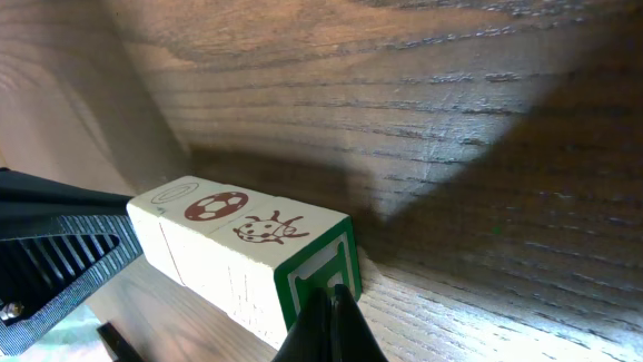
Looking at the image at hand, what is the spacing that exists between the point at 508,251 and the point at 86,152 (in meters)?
0.295

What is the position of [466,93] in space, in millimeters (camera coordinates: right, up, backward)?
(27, 16, -67)

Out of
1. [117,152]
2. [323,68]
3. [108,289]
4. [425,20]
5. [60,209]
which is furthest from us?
[108,289]

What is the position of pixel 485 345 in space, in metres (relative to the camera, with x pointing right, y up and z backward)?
(0.040, -0.040, -0.086)

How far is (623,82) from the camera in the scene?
51mm

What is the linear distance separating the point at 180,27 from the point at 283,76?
0.051 metres

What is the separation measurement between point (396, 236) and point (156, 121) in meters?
0.126

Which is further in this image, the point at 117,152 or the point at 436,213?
the point at 117,152

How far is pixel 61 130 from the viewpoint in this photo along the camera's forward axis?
30.0 centimetres

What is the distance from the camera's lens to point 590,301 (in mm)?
66

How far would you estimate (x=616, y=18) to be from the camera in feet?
0.162

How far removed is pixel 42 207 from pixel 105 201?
0.022m

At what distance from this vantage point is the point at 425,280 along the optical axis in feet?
0.299

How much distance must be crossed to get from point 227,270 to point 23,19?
268mm

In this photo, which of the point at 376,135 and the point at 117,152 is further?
the point at 117,152

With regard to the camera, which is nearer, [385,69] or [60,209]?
[385,69]

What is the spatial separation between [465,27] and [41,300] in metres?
0.183

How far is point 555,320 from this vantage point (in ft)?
0.235

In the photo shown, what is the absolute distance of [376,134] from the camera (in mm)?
84

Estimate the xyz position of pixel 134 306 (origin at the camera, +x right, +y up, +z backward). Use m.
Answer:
(-0.204, -0.137, -0.390)

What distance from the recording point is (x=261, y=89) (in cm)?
10.6

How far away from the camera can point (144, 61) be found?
0.151m

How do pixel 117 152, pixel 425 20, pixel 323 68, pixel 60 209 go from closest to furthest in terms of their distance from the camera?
pixel 425 20, pixel 323 68, pixel 60 209, pixel 117 152
